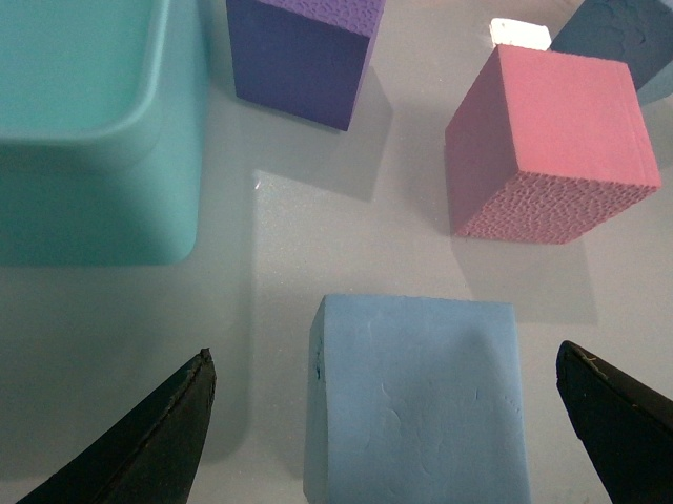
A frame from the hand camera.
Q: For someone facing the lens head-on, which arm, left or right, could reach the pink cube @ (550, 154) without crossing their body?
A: left
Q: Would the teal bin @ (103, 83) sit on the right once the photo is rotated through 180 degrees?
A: yes
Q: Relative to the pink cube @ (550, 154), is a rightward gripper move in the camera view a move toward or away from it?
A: toward
